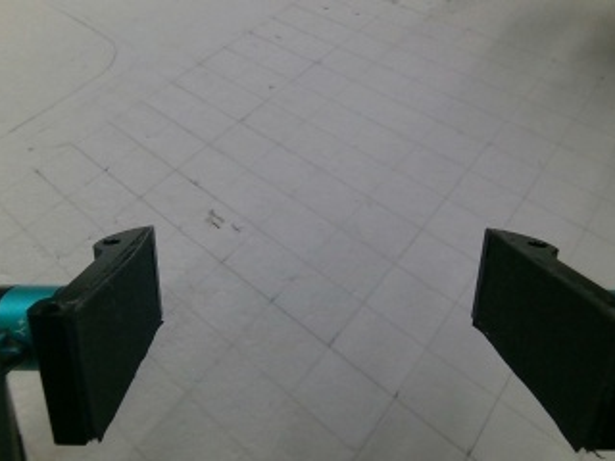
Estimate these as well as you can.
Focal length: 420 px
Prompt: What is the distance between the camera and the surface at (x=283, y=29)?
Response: Roughly 9.4 inches

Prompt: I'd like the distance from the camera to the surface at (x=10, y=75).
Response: Roughly 8.2 inches

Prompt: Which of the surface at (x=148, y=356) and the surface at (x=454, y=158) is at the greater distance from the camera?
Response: The surface at (x=454, y=158)

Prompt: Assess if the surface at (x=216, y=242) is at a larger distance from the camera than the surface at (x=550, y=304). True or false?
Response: True

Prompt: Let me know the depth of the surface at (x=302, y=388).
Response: Roughly 5.0 inches

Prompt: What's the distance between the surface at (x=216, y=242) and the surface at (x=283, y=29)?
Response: Roughly 5.8 inches

